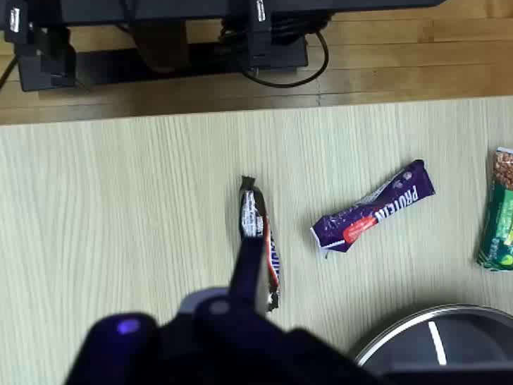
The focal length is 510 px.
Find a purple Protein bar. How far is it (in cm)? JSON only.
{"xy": [337, 230], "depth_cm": 51.7}
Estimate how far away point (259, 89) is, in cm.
124.6
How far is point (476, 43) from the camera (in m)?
1.382
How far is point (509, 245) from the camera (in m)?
0.566
